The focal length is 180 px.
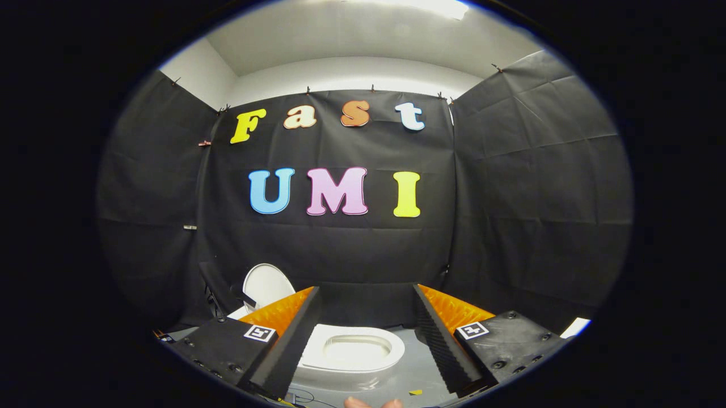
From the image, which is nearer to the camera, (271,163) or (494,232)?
(494,232)

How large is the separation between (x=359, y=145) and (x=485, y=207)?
86.6 cm

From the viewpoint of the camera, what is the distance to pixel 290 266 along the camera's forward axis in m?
1.040

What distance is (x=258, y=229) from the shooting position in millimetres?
1031

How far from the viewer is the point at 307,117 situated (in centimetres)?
108.2

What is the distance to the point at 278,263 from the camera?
1.035 metres

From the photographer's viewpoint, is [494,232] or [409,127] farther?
[409,127]

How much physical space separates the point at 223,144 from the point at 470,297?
7.198 feet

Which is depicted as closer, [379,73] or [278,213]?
[278,213]

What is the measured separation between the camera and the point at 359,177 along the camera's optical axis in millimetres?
1079

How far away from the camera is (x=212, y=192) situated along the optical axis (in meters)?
1.005

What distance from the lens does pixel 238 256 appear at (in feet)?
3.328

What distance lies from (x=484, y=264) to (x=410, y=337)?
3.233 feet

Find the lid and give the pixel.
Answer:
(266, 286)

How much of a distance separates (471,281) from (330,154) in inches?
50.00

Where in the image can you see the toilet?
(317, 342)

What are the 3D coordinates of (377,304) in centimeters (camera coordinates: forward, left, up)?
(107.0, -6.3, -75.6)

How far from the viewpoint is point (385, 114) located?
3.632ft

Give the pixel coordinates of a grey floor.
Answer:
(414, 362)

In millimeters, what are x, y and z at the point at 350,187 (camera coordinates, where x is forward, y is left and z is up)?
(1074, 103, 129)

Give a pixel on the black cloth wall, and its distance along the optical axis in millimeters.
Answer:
(340,249), 1060 millimeters
